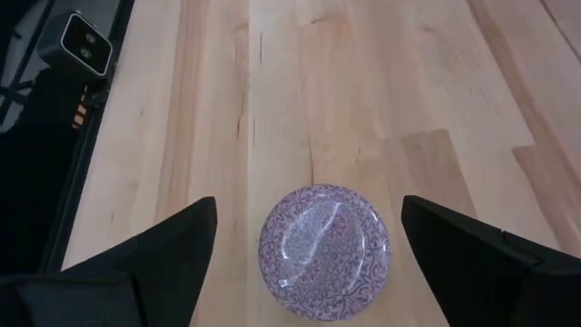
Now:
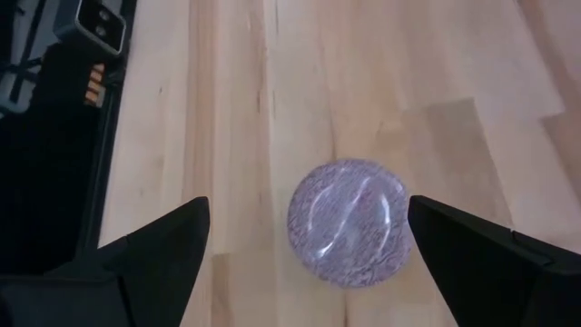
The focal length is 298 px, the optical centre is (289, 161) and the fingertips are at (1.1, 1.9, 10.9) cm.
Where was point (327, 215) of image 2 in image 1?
[299, 242]
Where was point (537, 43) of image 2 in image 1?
[507, 79]
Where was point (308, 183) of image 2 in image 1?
[280, 208]
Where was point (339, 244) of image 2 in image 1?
[311, 273]
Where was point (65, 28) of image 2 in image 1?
[49, 49]
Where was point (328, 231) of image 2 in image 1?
[299, 258]
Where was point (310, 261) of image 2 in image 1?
[279, 291]
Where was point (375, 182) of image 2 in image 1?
[348, 208]
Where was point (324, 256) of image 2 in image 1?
[294, 286]
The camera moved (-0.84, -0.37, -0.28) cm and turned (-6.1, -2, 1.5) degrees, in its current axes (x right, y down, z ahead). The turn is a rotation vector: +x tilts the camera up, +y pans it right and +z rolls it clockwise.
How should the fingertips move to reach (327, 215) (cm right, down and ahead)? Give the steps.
Same point in image 1: (299, 242)
Lens distortion: small
With the camera's turn undone = (299, 242) rotated by (6.1, 2, -1.5) degrees = (311, 208)
Shift in x = 311 - 327 = -16 px
Pixels from centre = 311 - 289 = 22 px
Depth = (focal length * move right - pixels from centre * move ahead) / shift = (298 * (-0.84) - 22 * (-0.28)) / (-16) = (-250.32 - (-6.16)) / (-16) = -244.16 / (-16) = 15.3 cm
Right of the camera = (x - centre x) * depth / focal length = (327 - 289) * 15.3 / 298 = 2.0 cm
Down from the camera = (y - centre y) * depth / focal length = (215 - 161) * 15.3 / 298 = 2.8 cm
From the fingertips = (right, down, depth) - fingertips = (2.0, 2.8, 15.3) - (1.1, 1.9, 10.9) = (0.9, 0.9, 4.4) cm
If I closed now, would that point be between the fingertips? no
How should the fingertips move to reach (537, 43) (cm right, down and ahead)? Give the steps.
Same point in image 1: (507, 79)
Lens distortion: small
With the camera's turn undone = (507, 79) rotated by (6.1, 2, -1.5) degrees = (529, 35)
Shift in x = 529 - 537 = -8 px, too small to triangulate
Depth by eye ~ 18.4 cm
Right of the camera ~ 15.6 cm
Down from the camera ~ -7.4 cm
From the fingertips = (right, down, depth) - fingertips = (15.6, -7.4, 18.4) - (1.1, 1.9, 10.9) = (14.5, -9.3, 7.5) cm
If I closed now, would that point be between the fingertips? no
